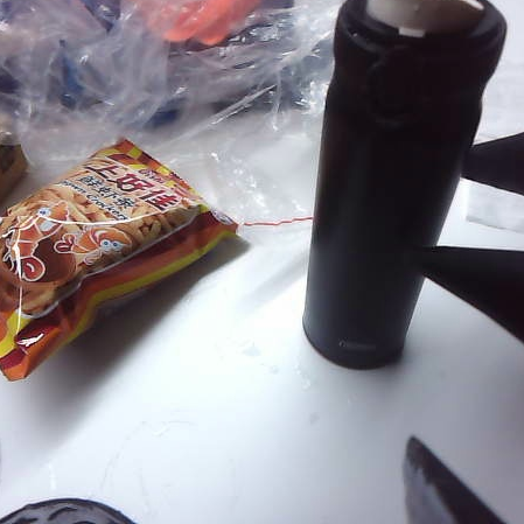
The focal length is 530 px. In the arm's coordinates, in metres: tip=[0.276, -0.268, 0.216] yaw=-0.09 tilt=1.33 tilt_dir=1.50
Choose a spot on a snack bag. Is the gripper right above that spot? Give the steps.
Snack bag: pixel (85, 245)
Where the gripper would land: below the image
Error right in the image ≈ -0.094 m
Error up in the image ≈ 0.181 m
Image right, in the arm's axes = (cos(yaw), sin(yaw)) = (cos(-0.09), sin(-0.09)) = (0.996, -0.090)
Image up, in the arm's axes = (-sin(yaw), cos(yaw)) = (0.090, 0.996)
Move = error right × image right + error up × image up = -0.094 × (0.996, -0.090) + 0.181 × (0.090, 0.996) = (-0.077, 0.189) m
Goal = tip + move = (0.276, -0.268) + (-0.077, 0.189) = (0.199, -0.079) m
Length of the move = √((-0.077)² + 0.189²) = 0.204 m
Lined up (within 0.02 m)? 0.204 ≥ 0.02, so no
